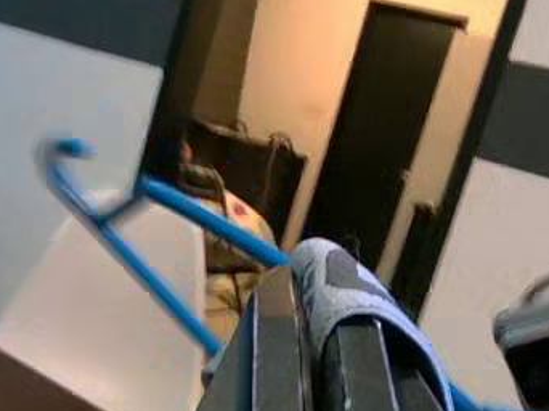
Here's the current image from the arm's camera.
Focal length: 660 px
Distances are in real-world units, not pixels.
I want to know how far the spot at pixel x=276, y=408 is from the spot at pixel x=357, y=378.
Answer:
Roughly 1.0 cm
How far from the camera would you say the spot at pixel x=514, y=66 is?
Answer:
Roughly 136.2 cm
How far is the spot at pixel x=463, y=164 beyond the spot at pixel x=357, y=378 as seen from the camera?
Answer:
Roughly 133.2 cm
